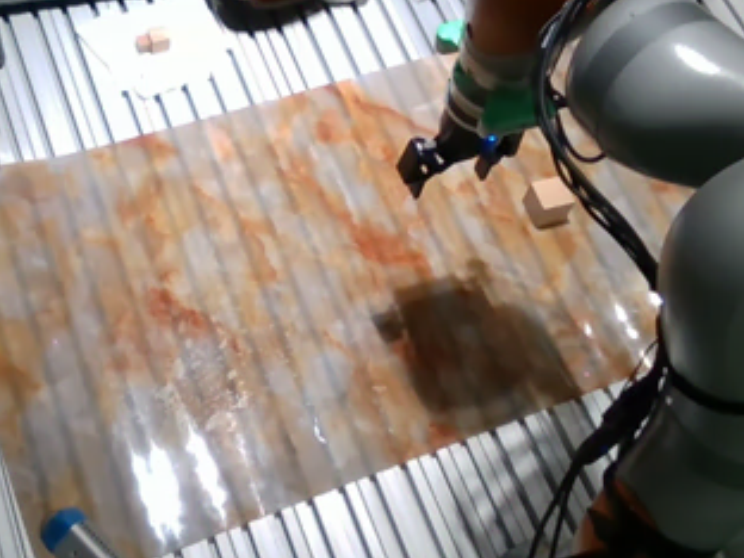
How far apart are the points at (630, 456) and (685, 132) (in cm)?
29.0
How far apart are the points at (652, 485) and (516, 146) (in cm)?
51.1
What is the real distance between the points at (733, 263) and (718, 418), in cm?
16.8
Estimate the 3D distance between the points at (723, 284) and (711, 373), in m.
0.09
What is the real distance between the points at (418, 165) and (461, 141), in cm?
6.1
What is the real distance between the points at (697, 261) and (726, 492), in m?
0.24
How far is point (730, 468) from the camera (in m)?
0.86
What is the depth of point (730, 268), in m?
0.71
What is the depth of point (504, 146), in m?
1.31
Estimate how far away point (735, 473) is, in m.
0.86
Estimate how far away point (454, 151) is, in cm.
125.5
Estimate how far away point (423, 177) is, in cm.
128.4
